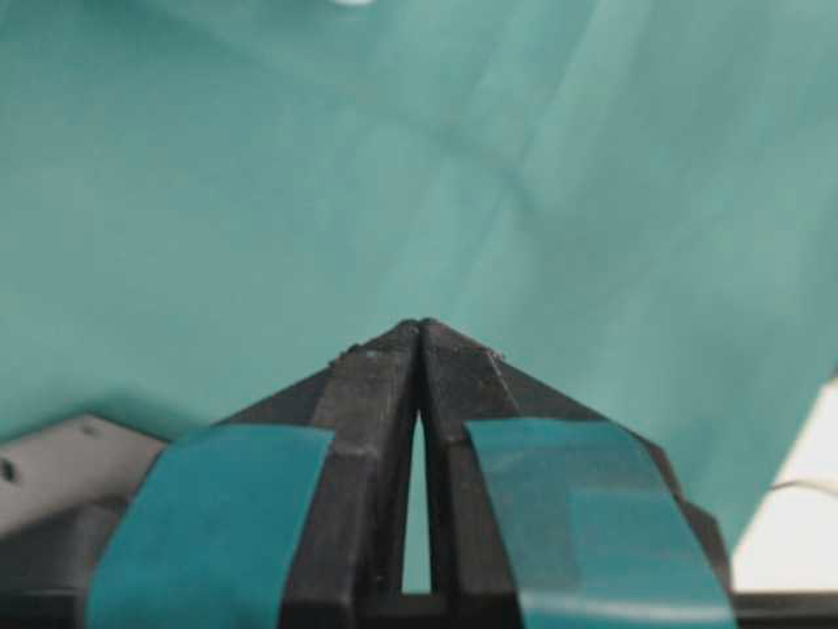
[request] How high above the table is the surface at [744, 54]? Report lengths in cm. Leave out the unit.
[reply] 0.0
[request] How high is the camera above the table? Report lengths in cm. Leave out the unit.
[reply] 42.6
